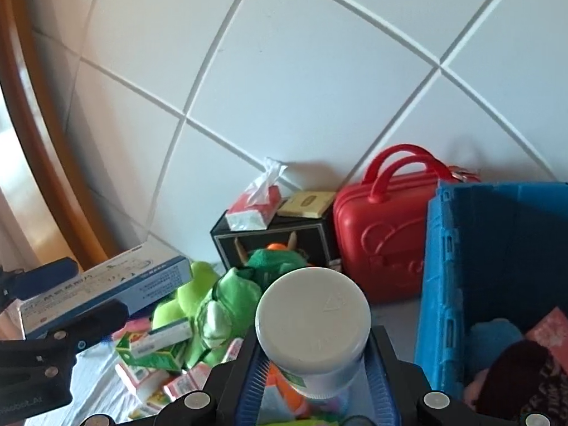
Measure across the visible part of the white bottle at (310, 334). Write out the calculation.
Actual size ≈ 3.3 cm
Edge pixels: (275, 364), (361, 292)
Apparent size = sqrt((361 - 275)^2 + (364 - 292)^2) = 112 px
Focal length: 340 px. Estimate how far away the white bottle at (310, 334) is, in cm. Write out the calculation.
Distance = focal length * actual size / apparent size = 340 * 3.3 / 112 = 10.0 cm
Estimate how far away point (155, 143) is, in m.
0.82
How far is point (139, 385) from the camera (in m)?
0.59
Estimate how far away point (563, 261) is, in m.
0.44
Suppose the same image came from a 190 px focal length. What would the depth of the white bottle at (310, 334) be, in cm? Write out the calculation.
Distance = focal length * actual size / apparent size = 190 * 3.3 / 112 = 5.6 cm
